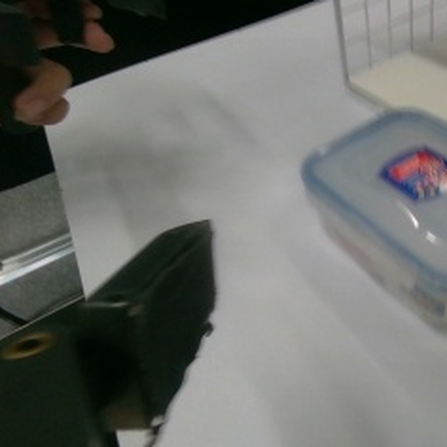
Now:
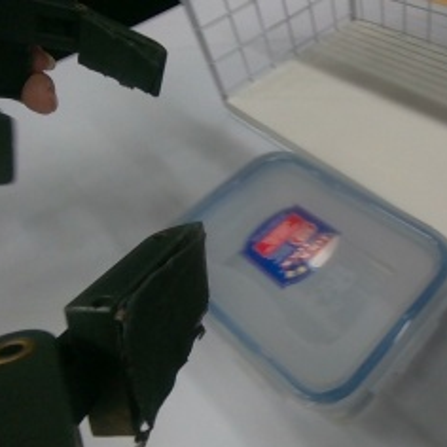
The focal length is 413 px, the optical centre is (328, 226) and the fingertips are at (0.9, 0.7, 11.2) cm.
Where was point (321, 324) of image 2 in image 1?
out of view
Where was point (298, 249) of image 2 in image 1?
[428, 175]
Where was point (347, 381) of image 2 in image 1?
out of view
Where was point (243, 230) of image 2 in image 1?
[379, 159]
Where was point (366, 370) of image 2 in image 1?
out of view
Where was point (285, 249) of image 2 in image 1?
[416, 174]
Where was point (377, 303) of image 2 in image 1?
out of view
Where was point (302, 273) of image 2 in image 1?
[432, 195]
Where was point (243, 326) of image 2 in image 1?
[381, 227]
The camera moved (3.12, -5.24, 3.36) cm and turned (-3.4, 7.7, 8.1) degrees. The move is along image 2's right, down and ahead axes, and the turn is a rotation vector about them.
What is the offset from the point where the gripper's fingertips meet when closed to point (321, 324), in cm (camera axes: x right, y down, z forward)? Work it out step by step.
In image 1: out of view, so can't triangulate
Depth ≈ 15.9 cm
Right of the camera = (x - centre x) · depth / focal length = (321 - 328) · 15.9 / 413 = -0.3 cm
Down from the camera = (y - centre y) · depth / focal length = (324 - 226) · 15.9 / 413 = 3.8 cm
Offset = (right, down, depth) - fingertips = (-0.3, 3.8, 15.9) - (0.9, 0.7, 11.2) = (-1.2, 3.1, 4.7) cm
Between the fingers? no
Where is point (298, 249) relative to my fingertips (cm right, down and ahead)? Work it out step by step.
In image 1: (428, 175)
Lens distortion: small
Without the rotation = (428, 175) rotated by (3.4, -7.7, -8.1) degrees = (362, 142)
Parallax in y = 142 - 249 = -107 px
Pixels from centre = 142 - 226 = -84 px
Depth = (focal length · move down - pixels from centre · move ahead) / parallax = (413 · (-5.24) - (-84) · 3.36) / (-107) = (-2164.12 - (-282.24)) / (-107) = -1881.88 / (-107) = 17.6 cm
Right of the camera = (x - centre x) · depth / focal length = (298 - 328) · 17.6 / 413 = -1.3 cm
Down from the camera = (y - centre y) · depth / focal length = (249 - 226) · 17.6 / 413 = 1.0 cm
Offset = (right, down, depth) - fingertips = (-1.3, 1.0, 17.6) - (0.9, 0.7, 11.2) = (-2.2, 0.3, 6.4) cm
Between the fingers? no
